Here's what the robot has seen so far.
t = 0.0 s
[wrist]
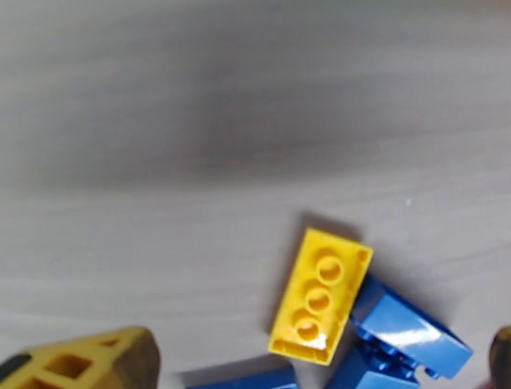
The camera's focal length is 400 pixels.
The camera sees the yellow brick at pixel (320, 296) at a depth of 182mm.
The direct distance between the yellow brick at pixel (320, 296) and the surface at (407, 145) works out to 85mm.
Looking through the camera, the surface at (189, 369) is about 197mm away.
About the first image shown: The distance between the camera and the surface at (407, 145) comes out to 183mm.
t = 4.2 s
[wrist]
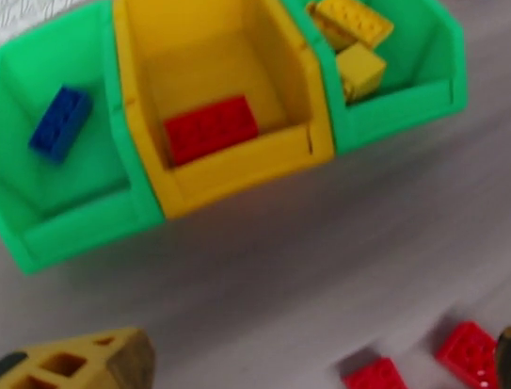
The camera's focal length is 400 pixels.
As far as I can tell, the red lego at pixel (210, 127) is 279mm from the camera.
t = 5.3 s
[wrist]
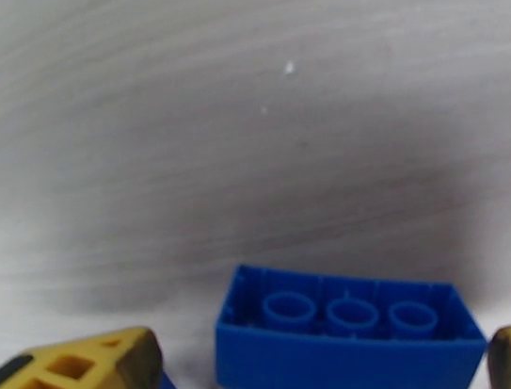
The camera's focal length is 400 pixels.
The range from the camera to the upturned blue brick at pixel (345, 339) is 77mm.
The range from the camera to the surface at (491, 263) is 100mm.
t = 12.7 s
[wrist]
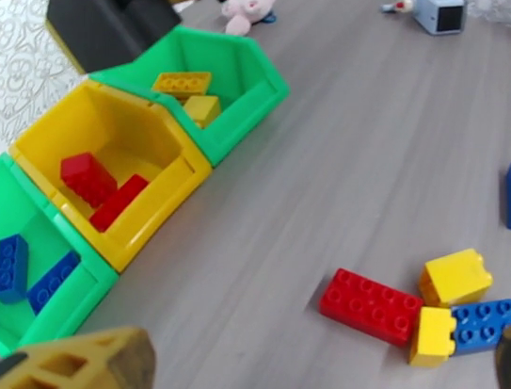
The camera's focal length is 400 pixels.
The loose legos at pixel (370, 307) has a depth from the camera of 243mm.
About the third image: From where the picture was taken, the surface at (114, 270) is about 118mm away.
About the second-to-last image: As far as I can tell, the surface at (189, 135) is 102mm from the camera.
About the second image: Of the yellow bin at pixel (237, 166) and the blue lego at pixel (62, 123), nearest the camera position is the yellow bin.
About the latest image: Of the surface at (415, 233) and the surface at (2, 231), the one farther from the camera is the surface at (2, 231).
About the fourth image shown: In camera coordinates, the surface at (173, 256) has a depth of 318mm.
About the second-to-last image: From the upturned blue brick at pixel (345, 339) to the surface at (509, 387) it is 46mm.
